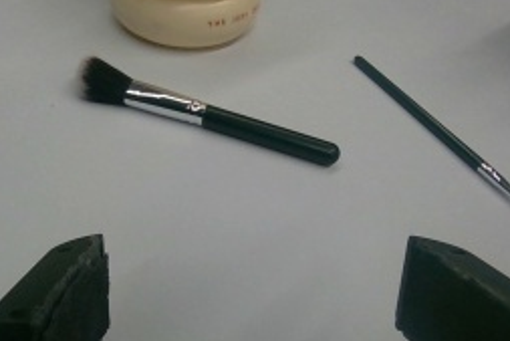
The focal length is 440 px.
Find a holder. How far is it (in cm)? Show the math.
Location: (186, 17)
Opposite edges: (119, 22), (252, 22)
Apparent size = 252 − 119 = 133 px
True size ≈ 8.7 cm
Distance = focal length × true size / apparent size = 440 × 8.7 / 133 = 28.8 cm
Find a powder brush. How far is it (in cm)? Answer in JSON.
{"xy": [212, 114], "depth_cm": 23.9}
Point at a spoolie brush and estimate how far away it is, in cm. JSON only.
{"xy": [460, 150], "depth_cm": 24.7}
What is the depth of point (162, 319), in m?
0.171
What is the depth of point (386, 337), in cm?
17.5
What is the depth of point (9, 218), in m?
0.194
